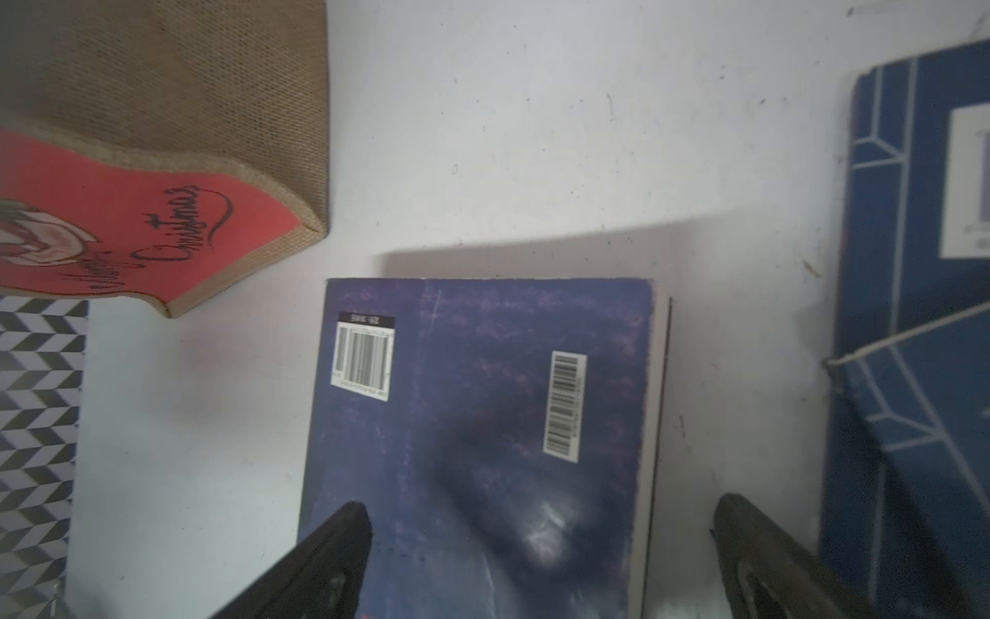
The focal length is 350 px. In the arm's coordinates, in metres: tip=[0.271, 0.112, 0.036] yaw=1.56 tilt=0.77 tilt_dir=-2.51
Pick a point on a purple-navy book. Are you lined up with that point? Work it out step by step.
Purple-navy book: pixel (483, 429)
Going straight down, the gripper lands at: (517, 518)
Gap right in the picture ≈ -0.008 m
Gap up in the picture ≈ 0.022 m
Picture right, in the arm's axes = (cos(yaw), sin(yaw)) = (cos(1.56), sin(1.56)) = (0.011, 1.000)
Picture up, in the arm's axes = (-sin(yaw), cos(yaw)) = (-1.000, 0.011)
Move = gap right × picture right + gap up × picture up = -0.008 × (0.011, 1.000) + 0.022 × (-1.000, 0.011) = (-0.022, -0.008) m
Goal = tip + move = (0.271, 0.112) + (-0.022, -0.008) = (0.249, 0.104) m
Distance to move = √((-0.022)² + (-0.008)²) = 0.023 m
Lined up (within 0.02 m)? 0.023 ≥ 0.02, so no
